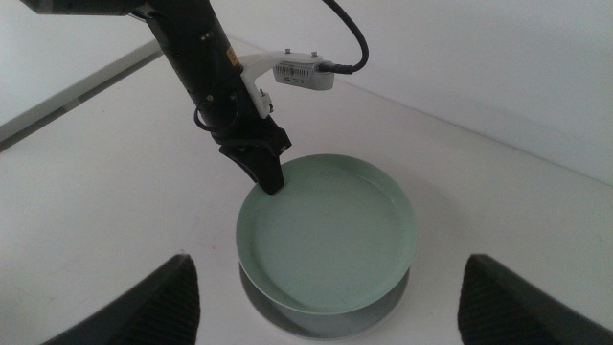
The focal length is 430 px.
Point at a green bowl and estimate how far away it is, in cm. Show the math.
Location: (329, 235)
Opposite edges: (237, 234), (416, 234)
Size in pixels = 416 - 237 = 179 px
Actual size: about 18.6 cm
Distance = focal length * actual size / size in pixels = 430 * 18.6 / 179 = 44.7 cm
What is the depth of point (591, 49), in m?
0.47
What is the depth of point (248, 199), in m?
0.47
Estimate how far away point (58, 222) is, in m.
0.55
